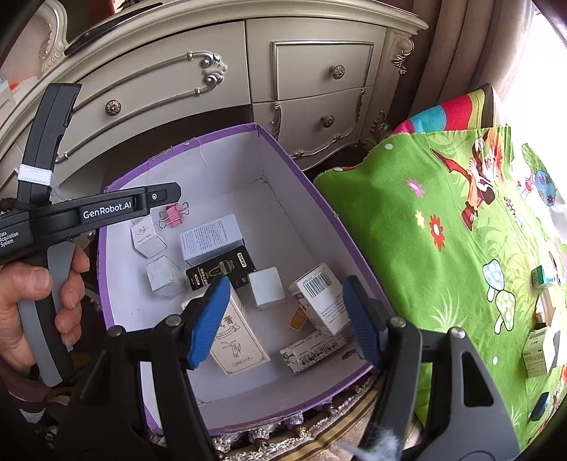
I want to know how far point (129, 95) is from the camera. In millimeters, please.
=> approx. 227 millimeters
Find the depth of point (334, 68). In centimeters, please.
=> approx. 29 centimeters
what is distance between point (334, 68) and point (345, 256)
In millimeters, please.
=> approx. 300 millimeters
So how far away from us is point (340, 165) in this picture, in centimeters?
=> approx. 56 centimeters
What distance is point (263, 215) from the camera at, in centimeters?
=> approx. 33 centimeters
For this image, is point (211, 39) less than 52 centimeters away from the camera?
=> yes
